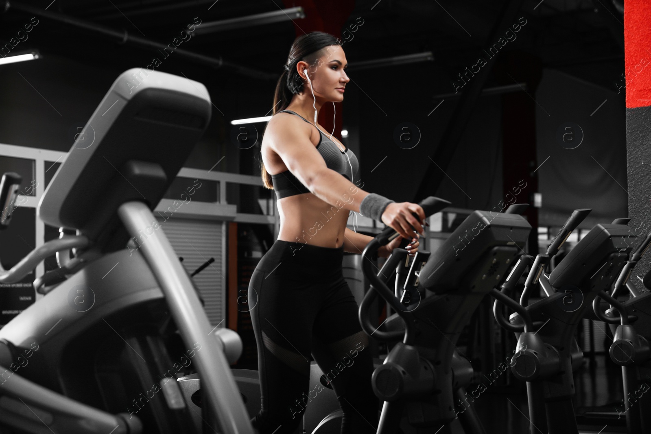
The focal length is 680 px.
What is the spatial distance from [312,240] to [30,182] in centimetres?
588

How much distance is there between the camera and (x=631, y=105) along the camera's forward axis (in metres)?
3.47

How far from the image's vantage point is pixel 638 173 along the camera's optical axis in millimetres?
3416

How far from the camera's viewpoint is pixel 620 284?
275 centimetres

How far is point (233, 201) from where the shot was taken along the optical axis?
10.1m

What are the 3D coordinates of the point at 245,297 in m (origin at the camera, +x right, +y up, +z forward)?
(-0.91, -0.92, 7.71)

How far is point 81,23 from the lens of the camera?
24.6 ft

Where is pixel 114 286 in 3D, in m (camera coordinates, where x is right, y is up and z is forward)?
(-0.35, -0.12, 1.14)

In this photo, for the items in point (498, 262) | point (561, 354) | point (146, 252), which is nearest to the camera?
point (146, 252)

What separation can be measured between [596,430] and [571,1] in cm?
757

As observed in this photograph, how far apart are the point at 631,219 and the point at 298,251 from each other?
235 cm

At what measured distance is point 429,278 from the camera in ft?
5.65

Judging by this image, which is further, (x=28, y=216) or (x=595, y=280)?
(x=28, y=216)

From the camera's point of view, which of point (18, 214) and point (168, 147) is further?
point (18, 214)

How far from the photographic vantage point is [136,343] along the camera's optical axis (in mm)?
1144

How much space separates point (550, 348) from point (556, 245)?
1.16ft

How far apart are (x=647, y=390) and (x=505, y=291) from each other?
3.75 feet

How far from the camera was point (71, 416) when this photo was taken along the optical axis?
1.11m

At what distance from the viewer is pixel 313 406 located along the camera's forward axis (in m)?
2.44

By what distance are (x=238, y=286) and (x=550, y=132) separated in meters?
6.01

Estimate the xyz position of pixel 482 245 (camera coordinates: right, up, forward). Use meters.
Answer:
(0.39, -0.07, 1.67)

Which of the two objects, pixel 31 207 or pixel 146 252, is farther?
pixel 31 207

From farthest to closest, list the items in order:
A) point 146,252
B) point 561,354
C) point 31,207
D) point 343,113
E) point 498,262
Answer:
point 343,113 → point 31,207 → point 561,354 → point 498,262 → point 146,252
